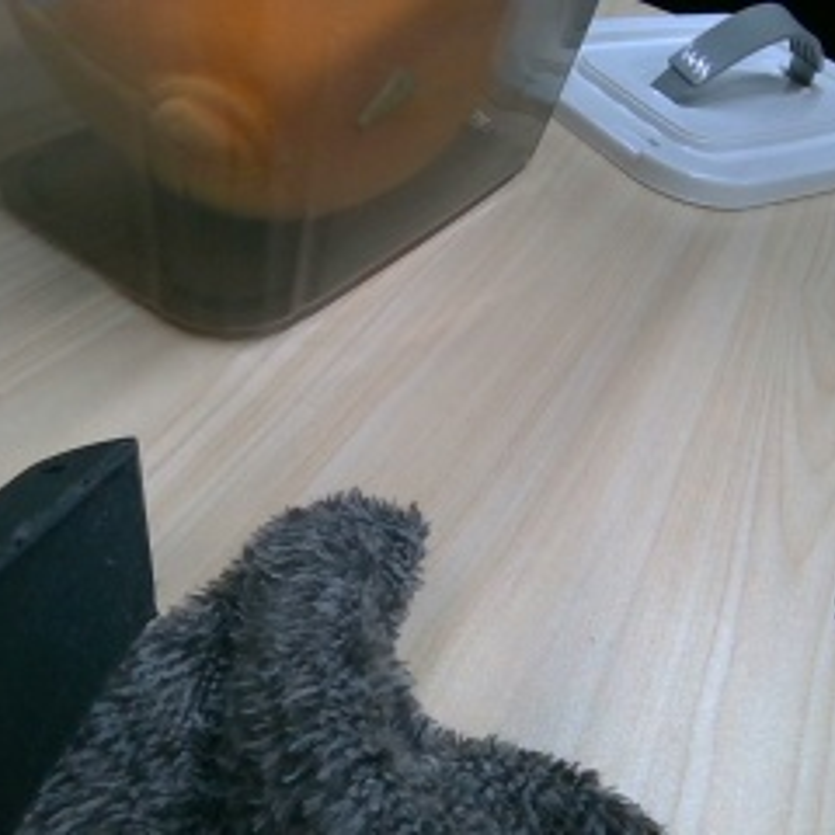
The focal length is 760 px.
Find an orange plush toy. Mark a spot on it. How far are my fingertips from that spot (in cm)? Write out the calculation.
Where the fingertips would meet: at (492, 467), depth ≈ 11.4 cm
Orange plush toy: at (283, 102), depth ≈ 16.0 cm
Ahead = object depth - fingertip depth = 16.0 - 11.4 = 4.6 cm
Right of the fingertips ≈ -4.0 cm
Down from the fingertips ≈ -7.4 cm
Straight-line distance = √(ahead² + right² + down²) = √(4.6² + (-4.0)² + (-7.4)²) = 9.6 cm
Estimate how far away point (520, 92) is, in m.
0.259
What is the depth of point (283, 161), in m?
0.172
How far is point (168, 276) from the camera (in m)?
0.204
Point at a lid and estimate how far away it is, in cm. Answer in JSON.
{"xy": [784, 130], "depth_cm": 37.9}
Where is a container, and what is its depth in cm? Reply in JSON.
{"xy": [234, 144], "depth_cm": 16.7}
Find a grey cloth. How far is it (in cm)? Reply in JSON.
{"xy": [255, 732], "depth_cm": 10.9}
